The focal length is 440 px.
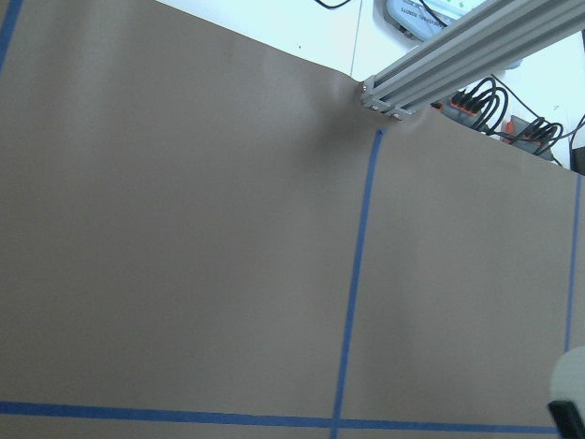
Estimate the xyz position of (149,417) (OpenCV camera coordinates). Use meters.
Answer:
(-0.132, 0.183, 0.400)

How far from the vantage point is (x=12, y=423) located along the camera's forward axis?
1.166ft

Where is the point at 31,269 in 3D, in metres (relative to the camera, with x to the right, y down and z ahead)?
(-0.224, 0.043, 0.373)

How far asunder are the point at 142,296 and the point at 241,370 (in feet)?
0.410

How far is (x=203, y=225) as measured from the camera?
0.440m

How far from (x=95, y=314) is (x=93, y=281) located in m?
0.030

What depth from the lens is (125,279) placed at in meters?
0.404

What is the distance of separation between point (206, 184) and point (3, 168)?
17.6 cm

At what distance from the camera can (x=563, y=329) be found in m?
0.659

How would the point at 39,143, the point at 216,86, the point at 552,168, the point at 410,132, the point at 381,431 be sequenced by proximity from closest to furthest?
1. the point at 39,143
2. the point at 216,86
3. the point at 381,431
4. the point at 410,132
5. the point at 552,168

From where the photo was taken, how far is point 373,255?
525 mm

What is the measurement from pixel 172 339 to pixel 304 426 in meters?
0.173

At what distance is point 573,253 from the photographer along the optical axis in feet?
2.258

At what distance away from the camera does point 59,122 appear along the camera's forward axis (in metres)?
0.394

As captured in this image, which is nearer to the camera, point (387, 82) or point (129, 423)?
point (129, 423)

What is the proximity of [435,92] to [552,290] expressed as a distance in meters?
0.386

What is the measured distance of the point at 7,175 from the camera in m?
0.373

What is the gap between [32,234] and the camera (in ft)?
1.235

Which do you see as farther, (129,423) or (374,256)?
(374,256)

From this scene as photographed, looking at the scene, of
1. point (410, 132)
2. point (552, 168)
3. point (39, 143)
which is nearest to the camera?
point (39, 143)

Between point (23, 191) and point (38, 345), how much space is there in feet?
0.438

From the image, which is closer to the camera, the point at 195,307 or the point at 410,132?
the point at 195,307

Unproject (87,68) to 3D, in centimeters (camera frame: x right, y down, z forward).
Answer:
(-19.2, -14.1, 40.8)
